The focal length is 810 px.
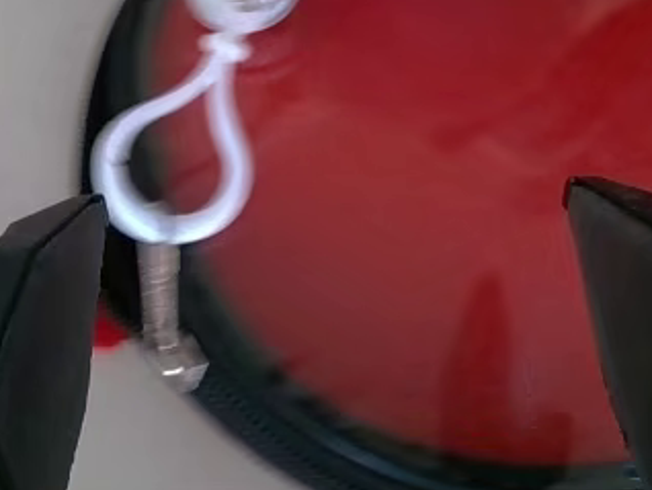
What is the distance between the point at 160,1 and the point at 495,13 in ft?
0.265

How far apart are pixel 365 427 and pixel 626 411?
73 mm

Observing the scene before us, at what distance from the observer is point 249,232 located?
181 millimetres

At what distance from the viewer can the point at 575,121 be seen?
0.181 meters

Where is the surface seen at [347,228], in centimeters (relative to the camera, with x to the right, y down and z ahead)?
(0.4, -0.4, 18.2)

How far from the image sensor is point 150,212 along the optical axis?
7.02 inches

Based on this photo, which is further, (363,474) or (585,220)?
(363,474)

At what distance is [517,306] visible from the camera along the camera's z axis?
17.8cm

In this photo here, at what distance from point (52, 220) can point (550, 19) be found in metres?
0.130

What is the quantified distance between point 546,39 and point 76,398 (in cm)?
13.6

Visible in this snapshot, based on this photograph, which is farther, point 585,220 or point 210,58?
point 210,58

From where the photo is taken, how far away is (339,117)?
0.188 metres

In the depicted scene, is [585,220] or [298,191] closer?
[585,220]

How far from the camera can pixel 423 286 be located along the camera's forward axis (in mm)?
179

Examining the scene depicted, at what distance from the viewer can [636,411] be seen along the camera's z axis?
0.349 feet

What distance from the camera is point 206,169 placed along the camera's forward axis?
0.605 feet

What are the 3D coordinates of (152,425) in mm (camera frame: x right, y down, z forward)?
(-37, 38, 175)

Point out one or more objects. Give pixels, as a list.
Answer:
- white cord [169,169]
